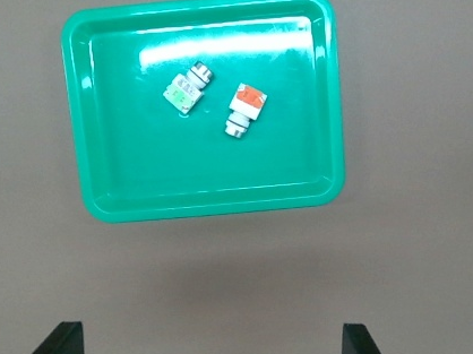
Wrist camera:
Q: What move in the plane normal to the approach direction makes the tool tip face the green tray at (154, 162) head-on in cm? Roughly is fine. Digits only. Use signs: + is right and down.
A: (-11, -3)
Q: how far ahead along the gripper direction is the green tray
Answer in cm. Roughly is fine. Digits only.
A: 42
